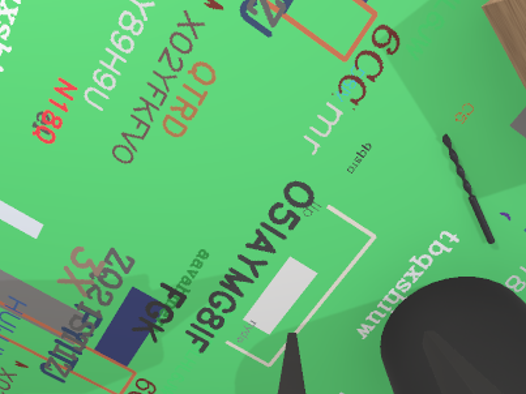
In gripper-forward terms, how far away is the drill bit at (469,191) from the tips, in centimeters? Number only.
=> 8.3
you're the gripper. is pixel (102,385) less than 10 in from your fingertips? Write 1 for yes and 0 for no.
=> 1
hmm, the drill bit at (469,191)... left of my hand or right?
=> right
